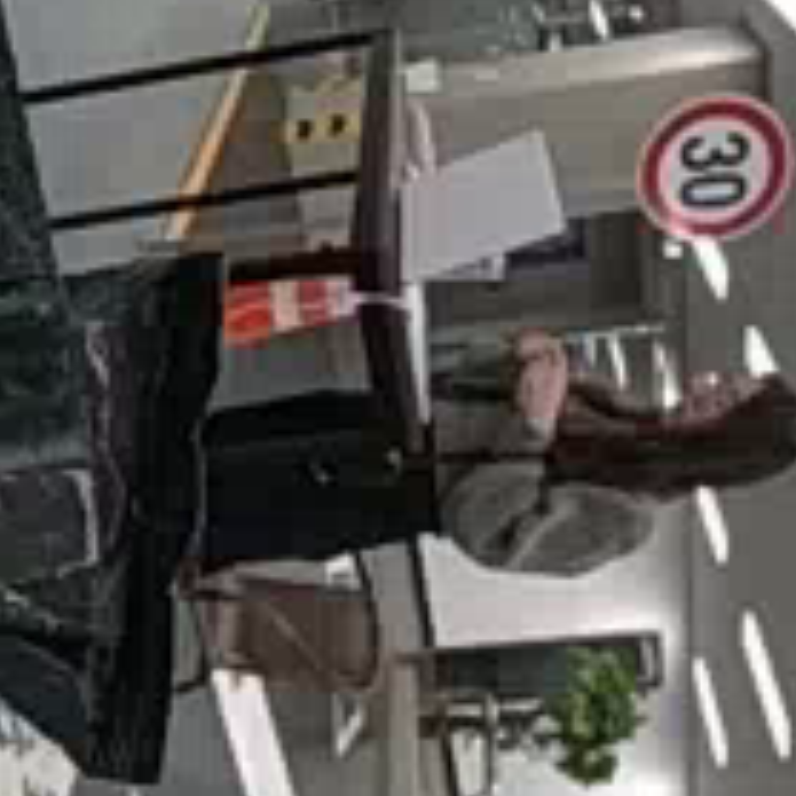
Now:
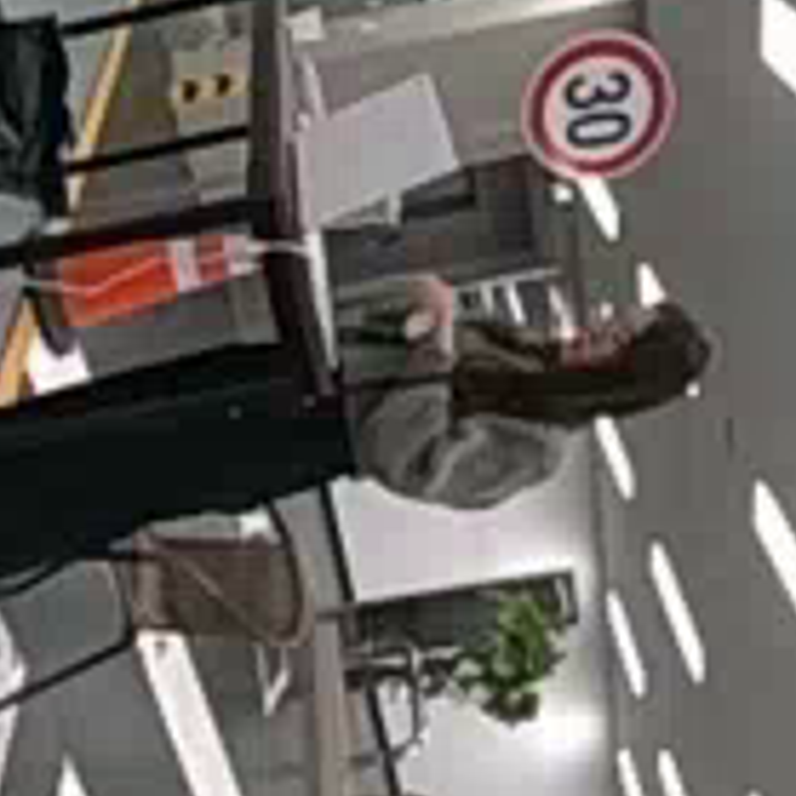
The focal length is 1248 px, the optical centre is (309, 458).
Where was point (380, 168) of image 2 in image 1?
[486, 224]
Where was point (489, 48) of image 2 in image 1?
[605, 103]
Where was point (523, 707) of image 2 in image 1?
[600, 769]
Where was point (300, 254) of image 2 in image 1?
[399, 307]
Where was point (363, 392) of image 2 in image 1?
[454, 461]
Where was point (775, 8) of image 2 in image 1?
out of view
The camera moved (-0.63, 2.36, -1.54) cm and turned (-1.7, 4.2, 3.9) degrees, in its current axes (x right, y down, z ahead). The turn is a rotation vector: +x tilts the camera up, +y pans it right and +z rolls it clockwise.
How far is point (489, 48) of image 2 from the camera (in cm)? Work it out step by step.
Match in image 1: (605, 103)
Lens distortion: small
Without the rotation = (605, 103) rotated by (1.7, -4.2, -3.9) degrees = (486, 52)
Disparity in y = 52 - 48 = 4 px, too small to triangulate
Depth ≈ 578.9 cm
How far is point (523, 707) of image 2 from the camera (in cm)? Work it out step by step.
Match in image 1: (600, 769)
Lens distortion: small
Without the rotation = (600, 769) rotated by (1.7, -4.2, -3.9) degrees = (522, 709)
Disparity in y = 709 - 707 = 2 px, too small to triangulate
Depth ≈ 825.8 cm
